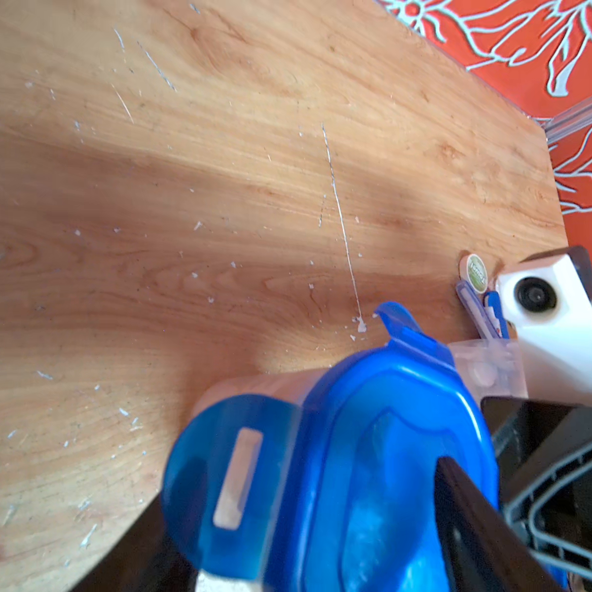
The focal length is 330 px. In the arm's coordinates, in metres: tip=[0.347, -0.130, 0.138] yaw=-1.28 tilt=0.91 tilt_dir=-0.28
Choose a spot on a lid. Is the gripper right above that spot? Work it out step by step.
Lid: pixel (328, 523)
Going straight down, the gripper lands at: (325, 474)
Offset right in the image ≈ -0.010 m
Offset up in the image ≈ -0.005 m
Image right, in the arm's axes = (cos(yaw), sin(yaw)) = (cos(-1.28), sin(-1.28)) = (0.287, -0.958)
Image up, in the arm's axes = (-sin(yaw), cos(yaw)) = (0.958, 0.287)
Move = offset right * image right + offset up * image up = -0.010 * (0.287, -0.958) + (-0.005) * (0.958, 0.287) = (-0.008, 0.008) m
New position = tip + move = (0.347, -0.130) + (-0.008, 0.008) = (0.339, -0.122) m
Length of the move = sqrt((-0.008)^2 + 0.008^2) = 0.011 m
Lined up (within 0.02 m)? 0.011 < 0.02, so yes
